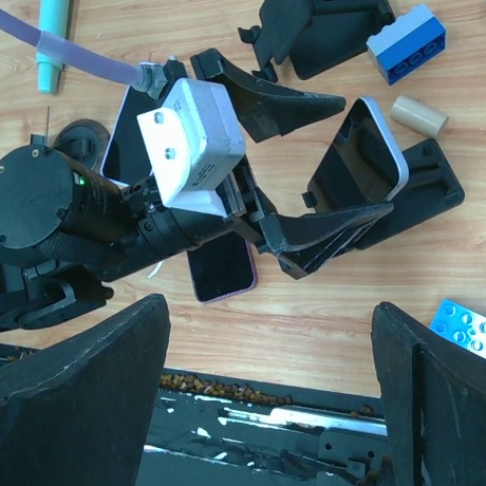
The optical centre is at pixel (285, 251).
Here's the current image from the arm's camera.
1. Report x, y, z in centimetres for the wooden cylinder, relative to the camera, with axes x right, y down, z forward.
(12.8, -12.3, 42.1)
